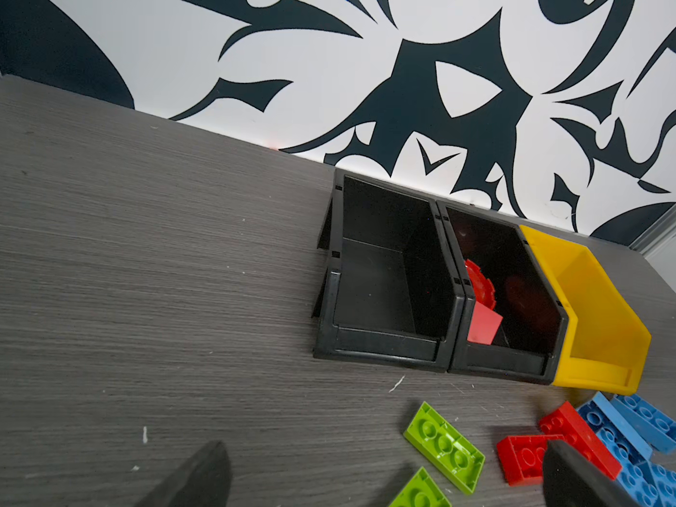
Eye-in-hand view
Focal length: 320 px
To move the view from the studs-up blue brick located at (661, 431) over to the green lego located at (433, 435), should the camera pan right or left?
Left

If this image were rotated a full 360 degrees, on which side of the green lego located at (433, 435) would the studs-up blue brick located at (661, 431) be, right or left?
Right

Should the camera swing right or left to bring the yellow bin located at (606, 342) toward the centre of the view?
Right

